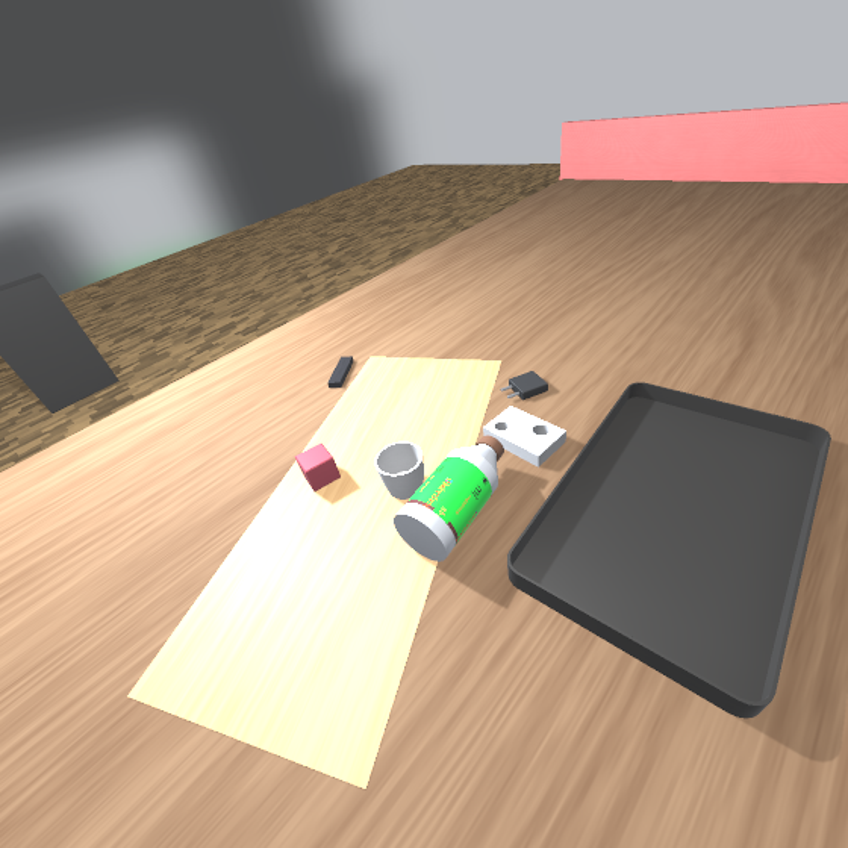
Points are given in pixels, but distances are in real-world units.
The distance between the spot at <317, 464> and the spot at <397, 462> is 9.2 cm.
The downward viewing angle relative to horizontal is 39°.
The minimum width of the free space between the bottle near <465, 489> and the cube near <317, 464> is 12.2 cm.
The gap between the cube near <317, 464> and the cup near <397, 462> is 5.8 cm.
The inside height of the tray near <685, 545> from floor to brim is 2.1 cm.
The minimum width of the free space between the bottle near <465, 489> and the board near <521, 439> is 2.7 cm.
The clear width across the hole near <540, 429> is 2.0 cm.
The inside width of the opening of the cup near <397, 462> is 4.8 cm.
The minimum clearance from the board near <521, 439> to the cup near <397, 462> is 9.4 cm.
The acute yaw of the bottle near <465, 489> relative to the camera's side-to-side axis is 54°.
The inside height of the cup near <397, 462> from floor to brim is 4.0 cm.
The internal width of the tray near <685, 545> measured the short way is 19.2 cm.
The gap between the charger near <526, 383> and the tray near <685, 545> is 9.4 cm.
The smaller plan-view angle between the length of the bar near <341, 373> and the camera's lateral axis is 82°.
